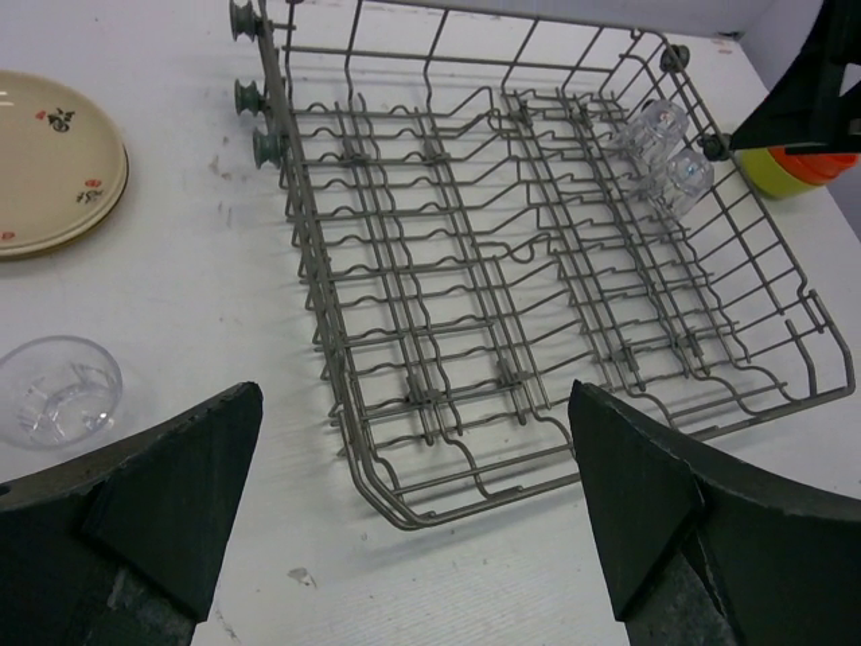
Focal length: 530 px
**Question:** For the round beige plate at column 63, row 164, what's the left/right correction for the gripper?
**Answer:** Left: 10.5 inches

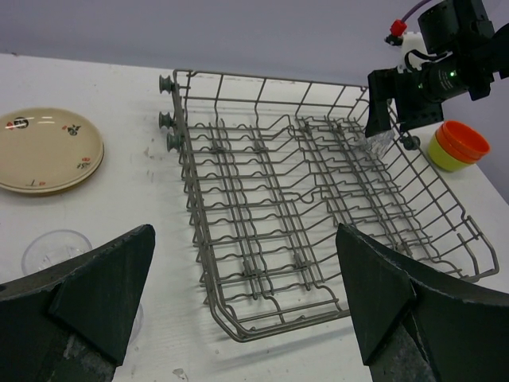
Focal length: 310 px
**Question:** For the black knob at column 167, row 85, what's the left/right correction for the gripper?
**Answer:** Left: 5.4 inches

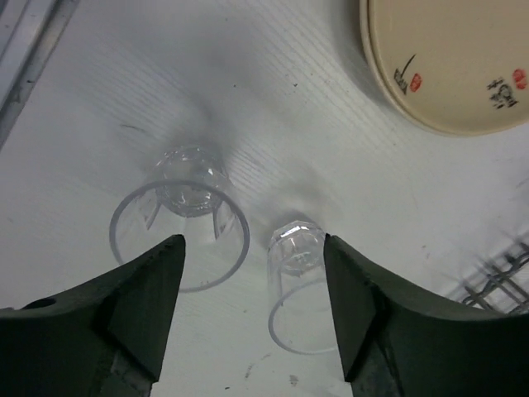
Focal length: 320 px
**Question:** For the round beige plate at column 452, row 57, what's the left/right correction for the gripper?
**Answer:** Right: 4.4 inches

